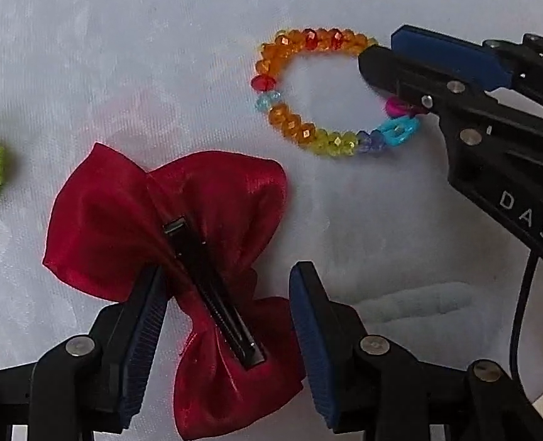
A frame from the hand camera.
* **larger camera distance the spot at <38, 286> or the spot at <391, 32>:** The spot at <391, 32>
* **the spot at <283, 53> distance to camera:** 5.6 inches
* **depth of the spot at <409, 113>:** 6.2 inches
* **the spot at <283, 53> distance from the spot at <391, 32>:** 2.6 inches
* **the spot at <273, 432> vs the spot at <388, 367> farther:** The spot at <273, 432>
* **sensor-to-spot at <504, 418> distance:** 2.3 inches
